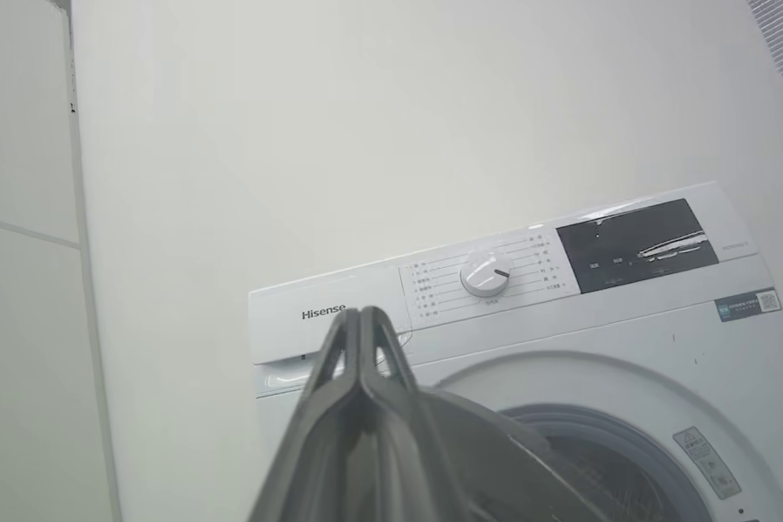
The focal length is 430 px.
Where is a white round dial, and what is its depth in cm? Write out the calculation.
Position in the image: (482, 274)
Edges: (479, 297), (491, 250)
Size in pixels = √((491 - 479)² + (297 - 250)²) = 49 px
True size ≈ 5.7 cm
Depth = focal length × true size / size in pixels = 430 × 5.7 / 49 = 50.0 cm
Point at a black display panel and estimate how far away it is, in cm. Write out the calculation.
Position in the image: (638, 246)
Edges: (568, 262), (703, 230)
Size in pixels = √((703 - 568)² + (262 - 230)²) = 139 px
True size ≈ 15.9 cm
Depth = focal length × true size / size in pixels = 430 × 15.9 / 139 = 49.2 cm
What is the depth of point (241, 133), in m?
1.283
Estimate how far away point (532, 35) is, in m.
1.179
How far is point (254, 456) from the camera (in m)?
1.097
